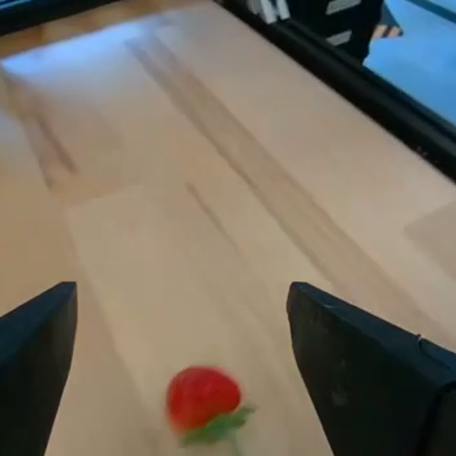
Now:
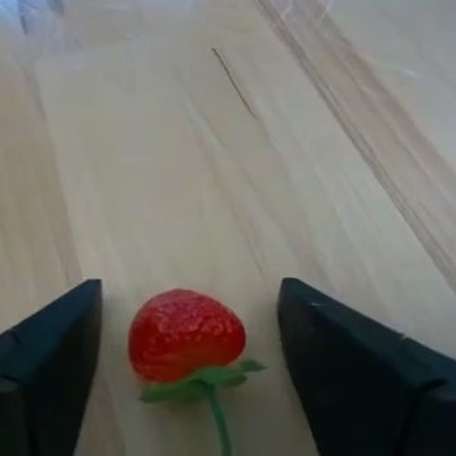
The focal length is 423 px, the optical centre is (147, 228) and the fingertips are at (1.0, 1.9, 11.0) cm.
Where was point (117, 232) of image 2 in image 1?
[142, 327]
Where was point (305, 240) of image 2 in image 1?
[271, 313]
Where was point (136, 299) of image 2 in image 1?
[163, 375]
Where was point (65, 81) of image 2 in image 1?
[86, 222]
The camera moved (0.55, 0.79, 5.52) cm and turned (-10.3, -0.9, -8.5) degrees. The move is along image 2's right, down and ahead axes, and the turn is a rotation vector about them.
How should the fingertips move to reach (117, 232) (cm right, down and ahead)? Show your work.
Match in image 1: (142, 327)
Lens distortion: small
Corrected for the turn = (142, 327) rotated by (10.3, 0.9, 8.5) degrees = (140, 248)
Shift in x = 140 - 117 = 23 px
Pixels from centre = 140 - 147 = -7 px
Depth = (focal length * move right - pixels from centre * move ahead) / shift = (423 * 0.55 - (-7) * 5.52) / 23 = (232.65 - (-38.64)) / 23 = 271.29 / 23 = 11.8 cm
Right of the camera = (x - centre x) * depth / focal length = (117 - 147) * 11.8 / 423 = -0.8 cm
Down from the camera = (y - centre y) * depth / focal length = (232 - 228) * 11.8 / 423 = 0.1 cm
Offset = (right, down, depth) - fingertips = (-0.8, 0.1, 11.8) - (1.0, 1.9, 11.0) = (-1.8, -1.8, 0.8) cm
Between the fingers? maybe
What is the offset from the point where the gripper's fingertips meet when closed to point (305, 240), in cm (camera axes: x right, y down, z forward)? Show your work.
Match in image 1: (271, 313)
Lens distortion: small
Corrected for the turn = (271, 313) rotated by (10.3, 0.9, 8.5) degrees = (267, 254)
Shift in x = 267 - 305 = -38 px
Pixels from centre = 267 - 147 = 120 px
Depth = (focal length * move right - pixels from centre * move ahead) / shift = (423 * 0.55 - 120 * 5.52) / (-38) = (232.65 - 662.4) / (-38) = -429.75 / (-38) = 11.3 cm
Right of the camera = (x - centre x) * depth / focal length = (305 - 147) * 11.3 / 423 = 4.2 cm
Down from the camera = (y - centre y) * depth / focal length = (240 - 228) * 11.3 / 423 = 0.3 cm
Offset = (right, down, depth) - fingertips = (4.2, 0.3, 11.3) - (1.0, 1.9, 11.0) = (3.2, -1.6, 0.3) cm
Between the fingers? maybe
